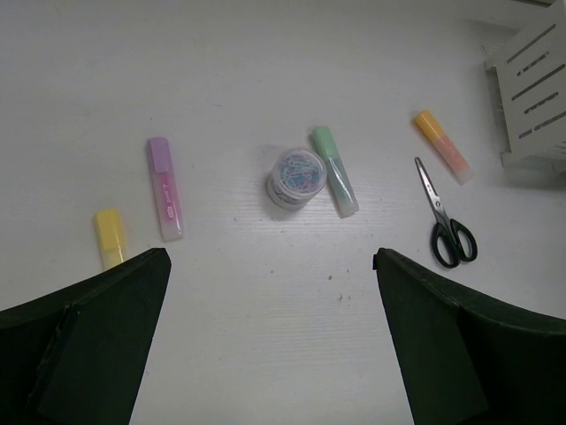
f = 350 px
From the camera's view, which way should the green highlighter at x=325, y=145 be slid if it is meant to get closer to the purple highlighter at x=168, y=203 sideways: left or right?
Options: left | right
Answer: left
Stitching this image onto the left end of a panorama, would the yellow highlighter at x=107, y=219 sit nearer the stitch line than the far edge?
Options: no | yes
Answer: no
If the gripper was sweeping leftward in the camera view to line up with the yellow highlighter at x=107, y=219 and stopped now, which describes its error, stopped short or overshot?
Options: overshot | stopped short
Answer: stopped short
Would cropping away the left half of the photo leave the purple highlighter at x=168, y=203 in it?
Options: no | yes
Answer: no
